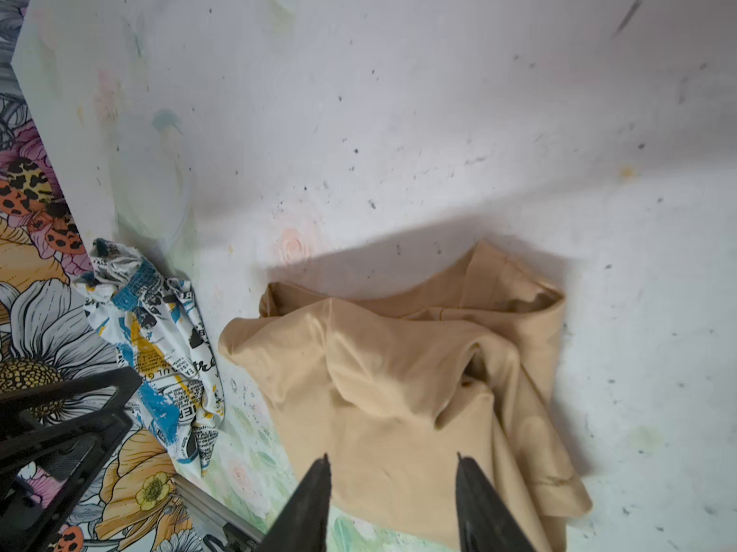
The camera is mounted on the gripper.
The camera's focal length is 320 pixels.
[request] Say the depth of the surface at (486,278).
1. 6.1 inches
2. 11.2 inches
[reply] 1
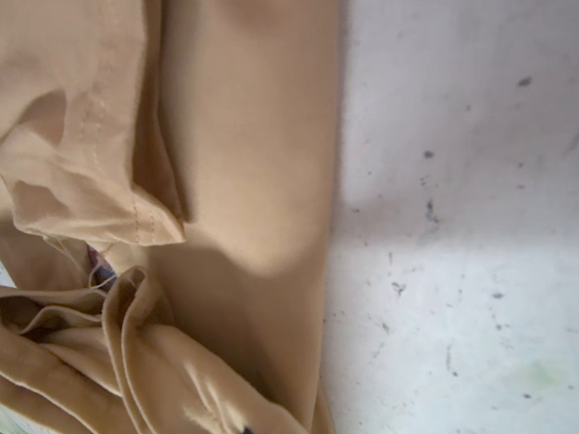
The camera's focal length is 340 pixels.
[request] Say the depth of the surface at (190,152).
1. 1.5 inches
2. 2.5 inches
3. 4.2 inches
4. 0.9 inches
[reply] 3
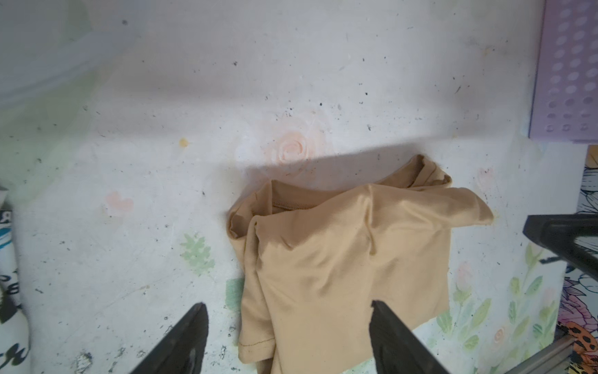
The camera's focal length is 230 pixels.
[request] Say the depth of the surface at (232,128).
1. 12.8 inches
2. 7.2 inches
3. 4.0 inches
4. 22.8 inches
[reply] 2
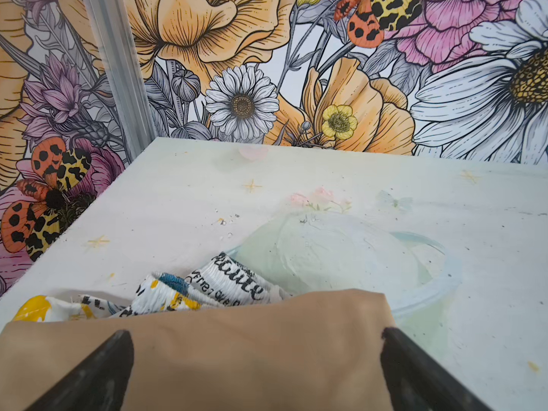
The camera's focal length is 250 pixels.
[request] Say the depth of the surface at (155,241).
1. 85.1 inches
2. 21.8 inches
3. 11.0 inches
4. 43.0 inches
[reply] 3
